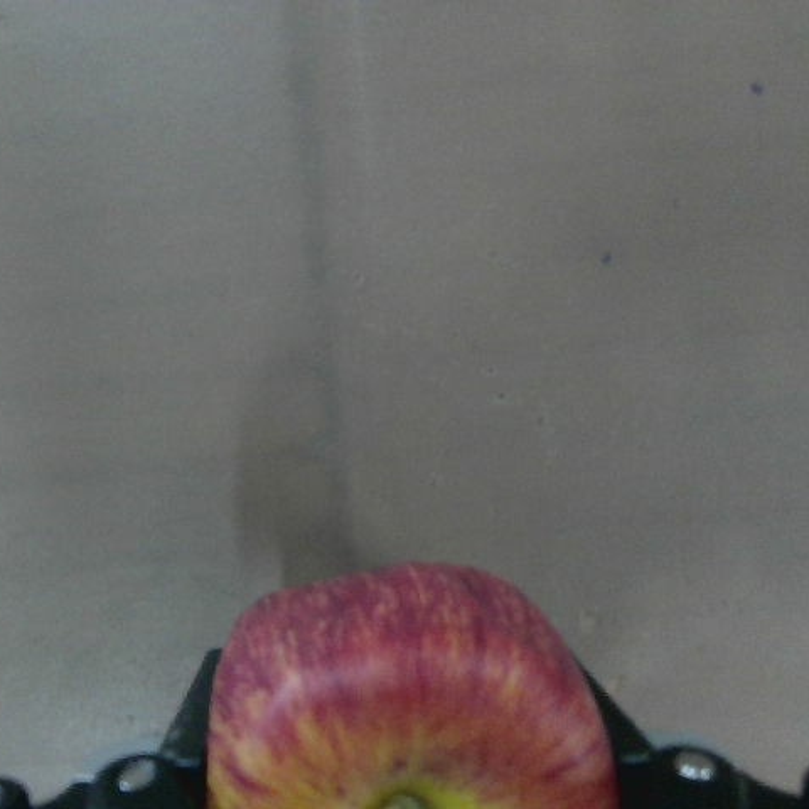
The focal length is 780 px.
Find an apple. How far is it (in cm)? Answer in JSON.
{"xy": [405, 686], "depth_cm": 10.6}
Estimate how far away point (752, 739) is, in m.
0.158
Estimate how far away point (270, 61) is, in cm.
16.8
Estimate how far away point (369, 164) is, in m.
0.166
